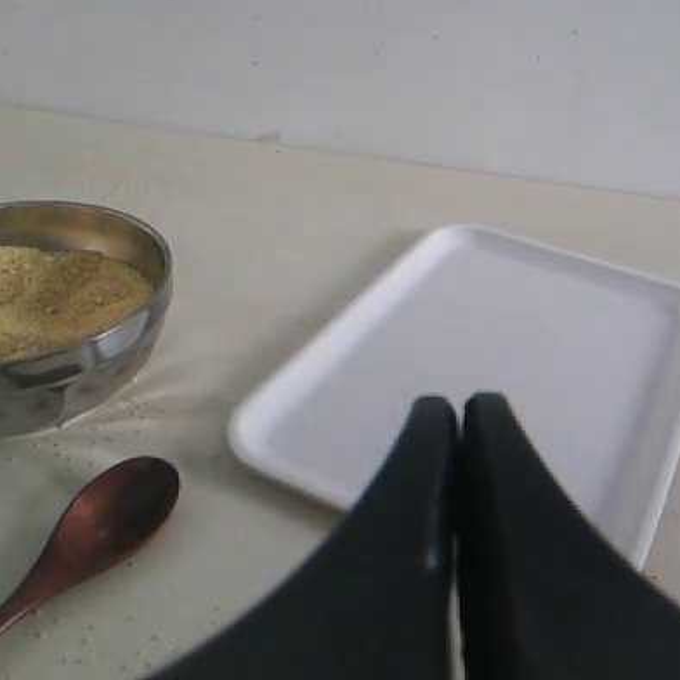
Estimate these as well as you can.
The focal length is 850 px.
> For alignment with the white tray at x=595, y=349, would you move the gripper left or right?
right
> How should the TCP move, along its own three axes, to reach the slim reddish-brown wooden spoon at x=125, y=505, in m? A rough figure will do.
left: 0.14 metres; down: 0.16 metres; forward: 0.19 metres
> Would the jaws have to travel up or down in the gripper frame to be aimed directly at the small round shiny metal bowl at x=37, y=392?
down
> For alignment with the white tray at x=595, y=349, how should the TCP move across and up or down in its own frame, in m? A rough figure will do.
right: 0.08 metres; down: 0.16 metres
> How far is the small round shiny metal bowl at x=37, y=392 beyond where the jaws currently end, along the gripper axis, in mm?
approximately 208 millimetres
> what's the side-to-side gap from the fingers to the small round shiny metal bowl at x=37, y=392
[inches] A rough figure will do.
left: 7 inches
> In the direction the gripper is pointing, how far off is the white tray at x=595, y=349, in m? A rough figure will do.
approximately 0.33 metres
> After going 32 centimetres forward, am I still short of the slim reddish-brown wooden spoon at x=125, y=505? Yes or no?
no
